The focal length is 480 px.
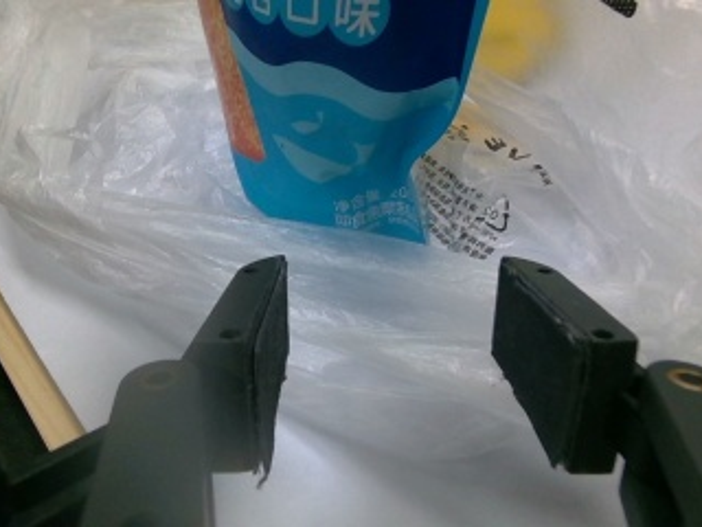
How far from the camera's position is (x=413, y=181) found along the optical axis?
6.21 inches

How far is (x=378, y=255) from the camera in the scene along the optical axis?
18.4 cm

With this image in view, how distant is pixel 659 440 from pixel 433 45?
96mm

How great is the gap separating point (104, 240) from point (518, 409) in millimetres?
181

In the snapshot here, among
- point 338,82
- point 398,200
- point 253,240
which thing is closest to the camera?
point 338,82

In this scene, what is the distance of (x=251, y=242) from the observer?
0.653ft

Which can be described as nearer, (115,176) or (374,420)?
(374,420)

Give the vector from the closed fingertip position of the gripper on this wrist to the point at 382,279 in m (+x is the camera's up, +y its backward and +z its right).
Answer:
(0.000, -0.069, 0.003)

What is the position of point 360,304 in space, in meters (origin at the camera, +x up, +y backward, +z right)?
(-0.015, -0.179, 0.004)

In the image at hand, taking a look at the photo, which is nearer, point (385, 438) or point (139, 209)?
point (385, 438)

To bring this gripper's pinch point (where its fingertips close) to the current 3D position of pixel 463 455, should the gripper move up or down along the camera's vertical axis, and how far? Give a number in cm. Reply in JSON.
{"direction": "down", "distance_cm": 5.2}

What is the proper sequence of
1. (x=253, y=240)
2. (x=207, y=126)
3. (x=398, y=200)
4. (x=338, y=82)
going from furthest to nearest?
(x=207, y=126) > (x=253, y=240) > (x=398, y=200) > (x=338, y=82)

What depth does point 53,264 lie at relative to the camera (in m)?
0.211

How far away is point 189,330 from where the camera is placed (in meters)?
0.181

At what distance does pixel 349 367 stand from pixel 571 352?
10.3 centimetres

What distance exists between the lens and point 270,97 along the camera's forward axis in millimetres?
149

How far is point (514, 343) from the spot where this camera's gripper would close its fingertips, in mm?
31

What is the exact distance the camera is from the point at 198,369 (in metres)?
0.070

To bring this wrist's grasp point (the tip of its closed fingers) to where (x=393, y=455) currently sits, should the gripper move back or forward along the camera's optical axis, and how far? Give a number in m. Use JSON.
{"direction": "forward", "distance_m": 0.035}

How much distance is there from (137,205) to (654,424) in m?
0.212

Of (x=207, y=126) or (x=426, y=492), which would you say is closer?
(x=426, y=492)

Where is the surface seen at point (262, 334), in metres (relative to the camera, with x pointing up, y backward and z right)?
(-0.011, -0.077, -0.014)

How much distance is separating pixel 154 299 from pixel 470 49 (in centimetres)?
14.8

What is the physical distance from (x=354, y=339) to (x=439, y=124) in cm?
8.0

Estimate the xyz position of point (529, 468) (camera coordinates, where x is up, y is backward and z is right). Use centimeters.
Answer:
(-6.2, -14.2, 5.4)

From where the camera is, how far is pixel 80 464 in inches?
2.41

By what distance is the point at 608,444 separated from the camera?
7.4 cm
